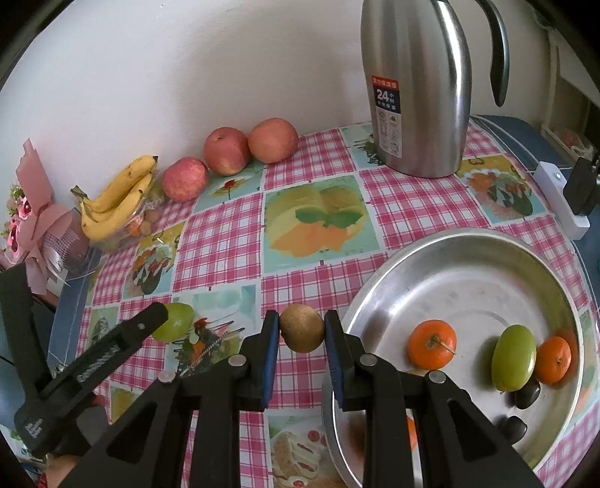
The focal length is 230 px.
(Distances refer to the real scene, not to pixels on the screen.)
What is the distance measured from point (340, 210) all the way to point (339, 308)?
10.4 cm

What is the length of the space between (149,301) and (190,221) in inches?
5.13

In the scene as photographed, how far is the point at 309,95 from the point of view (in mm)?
295

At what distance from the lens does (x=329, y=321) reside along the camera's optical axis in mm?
108

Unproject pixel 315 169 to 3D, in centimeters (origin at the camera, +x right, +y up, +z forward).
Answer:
(2.2, 11.7, 28.7)

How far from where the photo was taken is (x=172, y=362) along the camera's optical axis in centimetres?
20.2

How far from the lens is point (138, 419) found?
0.04 m

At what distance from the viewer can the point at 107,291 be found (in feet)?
0.97

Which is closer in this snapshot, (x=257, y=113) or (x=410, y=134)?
(x=410, y=134)

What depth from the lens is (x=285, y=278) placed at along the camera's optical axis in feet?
0.71

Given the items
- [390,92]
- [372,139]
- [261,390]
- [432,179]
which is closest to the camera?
[261,390]

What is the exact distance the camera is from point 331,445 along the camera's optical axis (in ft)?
0.35

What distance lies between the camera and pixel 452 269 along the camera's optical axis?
16.4 cm

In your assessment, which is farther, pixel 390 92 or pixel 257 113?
pixel 257 113

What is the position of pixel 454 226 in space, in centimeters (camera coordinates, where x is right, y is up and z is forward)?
(15.3, 3.1, 18.8)

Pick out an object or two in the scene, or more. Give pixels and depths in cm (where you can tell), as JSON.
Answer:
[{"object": "metal basin", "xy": [379, 296], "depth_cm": 15.8}, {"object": "small brown fruit", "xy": [302, 327], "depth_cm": 11.1}, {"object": "steel flask", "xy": [416, 86], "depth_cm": 15.0}, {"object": "green fruit", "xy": [513, 356]}]

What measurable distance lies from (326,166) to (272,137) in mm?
85

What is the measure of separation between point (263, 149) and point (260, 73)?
0.13 metres
